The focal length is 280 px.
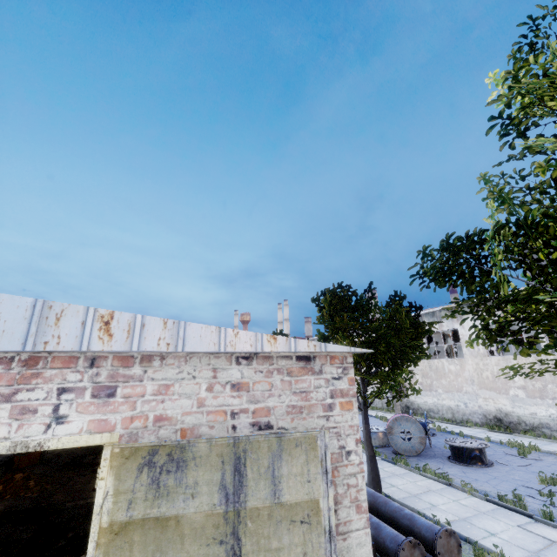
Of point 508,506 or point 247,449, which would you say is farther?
point 508,506

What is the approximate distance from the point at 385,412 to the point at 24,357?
34496 millimetres

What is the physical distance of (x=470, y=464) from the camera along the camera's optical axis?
13.9 metres

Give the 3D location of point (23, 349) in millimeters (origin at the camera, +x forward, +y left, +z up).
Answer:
(3041, 2780, -775)

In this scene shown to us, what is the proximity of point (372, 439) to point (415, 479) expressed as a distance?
563 centimetres

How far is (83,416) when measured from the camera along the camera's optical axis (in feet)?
10.7

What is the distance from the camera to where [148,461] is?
10.6 ft

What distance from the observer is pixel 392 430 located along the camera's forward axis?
53.1 ft

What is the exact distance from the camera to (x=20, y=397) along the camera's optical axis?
10.2ft

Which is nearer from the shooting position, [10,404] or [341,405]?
[10,404]

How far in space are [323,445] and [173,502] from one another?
188cm

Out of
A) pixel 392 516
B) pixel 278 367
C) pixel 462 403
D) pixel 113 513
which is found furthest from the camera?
pixel 462 403

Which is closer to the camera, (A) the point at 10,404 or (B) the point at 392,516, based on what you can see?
(A) the point at 10,404

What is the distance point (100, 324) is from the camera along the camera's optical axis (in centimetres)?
338

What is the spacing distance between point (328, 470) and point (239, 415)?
134 cm

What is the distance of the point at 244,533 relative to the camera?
126 inches

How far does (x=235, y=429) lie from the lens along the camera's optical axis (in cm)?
380

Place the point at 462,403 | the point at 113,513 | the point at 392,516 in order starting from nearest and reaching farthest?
the point at 113,513 → the point at 392,516 → the point at 462,403

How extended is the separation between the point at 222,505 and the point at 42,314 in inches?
119

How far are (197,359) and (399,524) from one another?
7.12 metres

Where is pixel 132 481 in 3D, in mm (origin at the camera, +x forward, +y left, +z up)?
(3141, 1644, -2292)

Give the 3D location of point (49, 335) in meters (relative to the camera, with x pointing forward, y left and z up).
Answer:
(3.16, 2.60, -0.65)

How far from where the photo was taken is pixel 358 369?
35.0 feet
